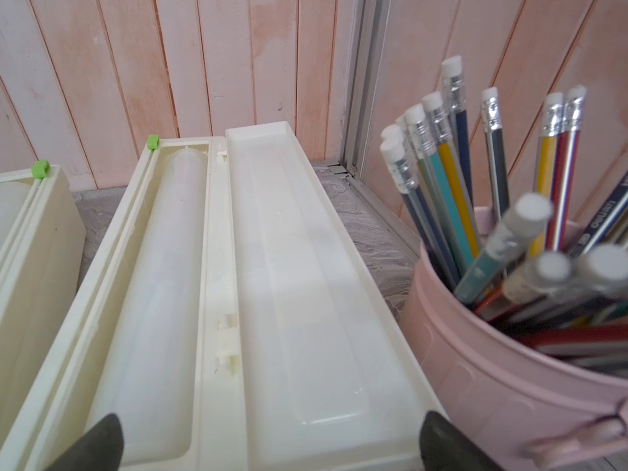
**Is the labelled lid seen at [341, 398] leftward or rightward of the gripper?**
To reach the labelled lid seen at [341, 398], the hand has to go right.

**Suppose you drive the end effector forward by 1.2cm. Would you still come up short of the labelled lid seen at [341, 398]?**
yes

